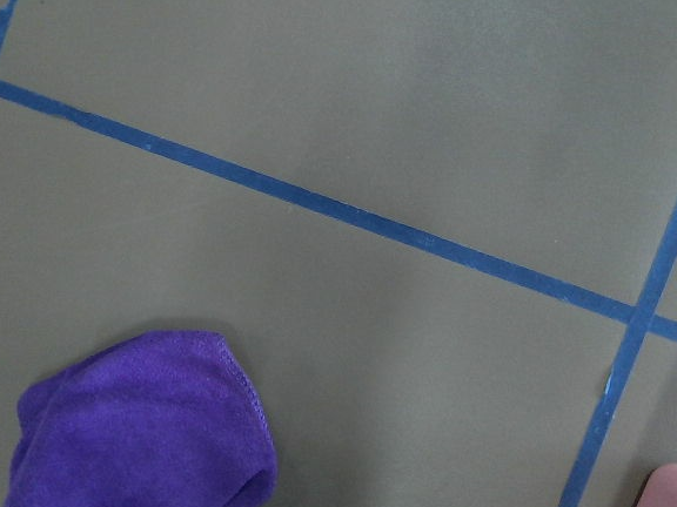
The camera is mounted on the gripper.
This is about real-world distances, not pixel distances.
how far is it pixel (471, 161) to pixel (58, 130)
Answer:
It comes to 24.0cm.
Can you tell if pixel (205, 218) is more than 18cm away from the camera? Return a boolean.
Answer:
true
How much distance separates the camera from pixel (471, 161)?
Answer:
Depth: 29.3cm.
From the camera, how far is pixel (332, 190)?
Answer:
Close to 30.2cm.
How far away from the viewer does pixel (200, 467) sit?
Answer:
Roughly 29.1cm from the viewpoint.
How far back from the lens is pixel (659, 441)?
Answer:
I'd say 28.8cm.
